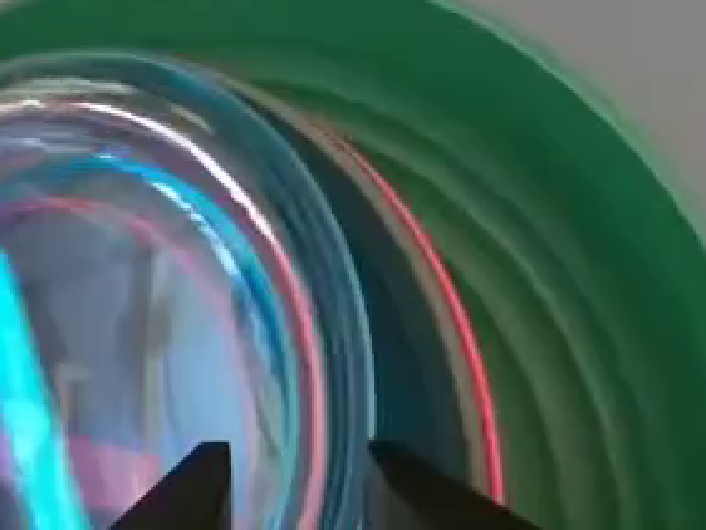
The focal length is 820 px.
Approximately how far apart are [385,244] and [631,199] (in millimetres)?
40

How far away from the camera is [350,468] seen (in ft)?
0.419

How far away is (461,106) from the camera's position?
151 millimetres

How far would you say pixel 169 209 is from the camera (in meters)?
0.150

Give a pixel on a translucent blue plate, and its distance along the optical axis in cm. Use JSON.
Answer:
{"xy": [11, 325], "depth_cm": 15.1}

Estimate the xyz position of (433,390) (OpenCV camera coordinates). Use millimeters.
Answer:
(12, 20, 132)

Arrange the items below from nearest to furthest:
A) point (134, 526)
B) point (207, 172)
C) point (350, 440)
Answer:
point (134, 526), point (350, 440), point (207, 172)

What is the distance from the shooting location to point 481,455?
0.430 feet

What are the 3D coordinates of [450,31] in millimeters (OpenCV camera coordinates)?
(16, -41, 151)

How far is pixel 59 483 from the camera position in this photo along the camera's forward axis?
139 mm

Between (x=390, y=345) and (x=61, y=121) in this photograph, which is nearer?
(x=390, y=345)

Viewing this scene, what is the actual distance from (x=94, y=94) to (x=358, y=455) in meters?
0.088

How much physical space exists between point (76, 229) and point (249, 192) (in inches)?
1.42

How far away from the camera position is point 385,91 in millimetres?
156

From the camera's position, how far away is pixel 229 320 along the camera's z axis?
0.463ft

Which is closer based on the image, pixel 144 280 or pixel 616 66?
pixel 144 280

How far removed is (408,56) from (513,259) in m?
0.042

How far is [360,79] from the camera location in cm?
15.8
